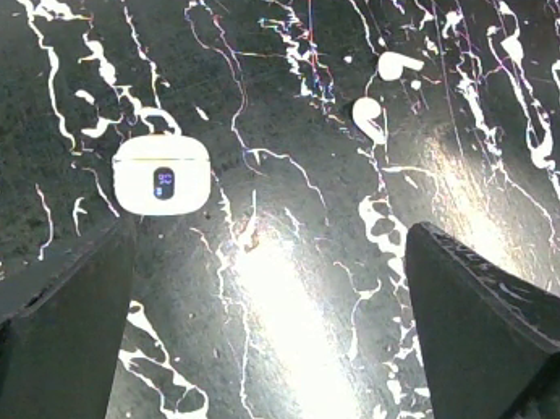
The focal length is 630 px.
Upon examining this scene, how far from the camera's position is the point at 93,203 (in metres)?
0.36

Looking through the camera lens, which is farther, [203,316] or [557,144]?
[557,144]

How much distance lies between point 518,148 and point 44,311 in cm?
39.2

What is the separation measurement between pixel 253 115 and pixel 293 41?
0.06 meters

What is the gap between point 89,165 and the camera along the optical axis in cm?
36.5

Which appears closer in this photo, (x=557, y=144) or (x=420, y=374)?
(x=420, y=374)

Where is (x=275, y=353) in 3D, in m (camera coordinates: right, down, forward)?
(-0.002, 0.085, 0.383)

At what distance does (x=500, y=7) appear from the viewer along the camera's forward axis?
1.412ft

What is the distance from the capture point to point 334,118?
399 millimetres

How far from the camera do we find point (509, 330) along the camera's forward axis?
8.7cm

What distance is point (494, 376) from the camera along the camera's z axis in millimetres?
93

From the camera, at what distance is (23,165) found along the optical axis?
0.36m

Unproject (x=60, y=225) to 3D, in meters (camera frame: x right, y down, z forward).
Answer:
(-0.125, 0.009, 0.360)

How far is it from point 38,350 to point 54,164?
290 millimetres

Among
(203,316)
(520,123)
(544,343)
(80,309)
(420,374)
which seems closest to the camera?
(544,343)

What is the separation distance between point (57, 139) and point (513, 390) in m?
0.33

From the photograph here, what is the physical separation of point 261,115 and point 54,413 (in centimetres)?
30.4

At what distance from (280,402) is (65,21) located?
259 mm

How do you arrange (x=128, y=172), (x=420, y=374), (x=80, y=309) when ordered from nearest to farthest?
(x=80, y=309), (x=128, y=172), (x=420, y=374)

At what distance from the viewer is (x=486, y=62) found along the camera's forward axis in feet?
1.40

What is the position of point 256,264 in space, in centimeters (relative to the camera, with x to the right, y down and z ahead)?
(-1.4, 3.2, 38.3)

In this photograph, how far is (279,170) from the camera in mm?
389

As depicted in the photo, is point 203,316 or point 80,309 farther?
point 203,316
